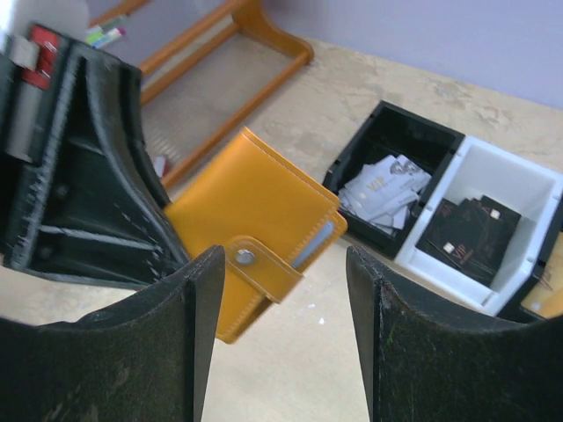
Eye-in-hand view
What direction should the gripper shift laterally to get closer to the card holder @ (251, 204)? Answer in JSON.
Answer:
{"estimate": "left"}
If the gripper wants to steer clear of the shiny metal snap, which way should it move laterally? Answer in JSON.
Answer:
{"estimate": "right"}
